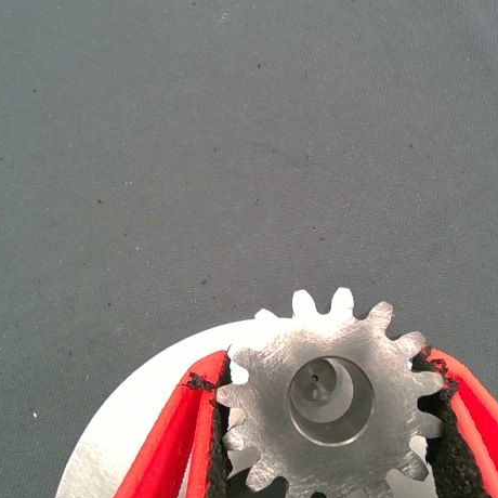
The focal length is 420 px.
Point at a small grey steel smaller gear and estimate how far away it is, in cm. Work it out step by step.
Position in the image: (329, 395)
Endpoints: (247, 481), (421, 334)
Size in the image = sqrt((421 - 247)^2 + (481 - 334)^2) = 228 px
Physical size: about 4.0 cm
Distance = focal length * physical size / size in the image = 420 * 4.0 / 228 = 7.4 cm
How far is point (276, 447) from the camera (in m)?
0.071
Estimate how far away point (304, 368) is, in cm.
7.9
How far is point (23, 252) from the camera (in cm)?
14.1
